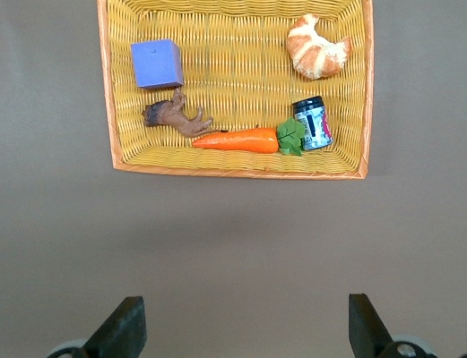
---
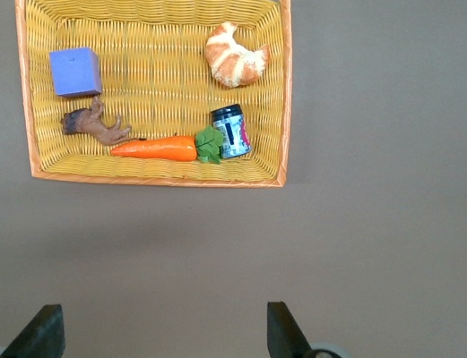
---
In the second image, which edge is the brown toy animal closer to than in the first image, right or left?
Left
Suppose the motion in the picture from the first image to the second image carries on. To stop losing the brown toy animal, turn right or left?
Left
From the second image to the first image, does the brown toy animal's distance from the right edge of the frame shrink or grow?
Shrink
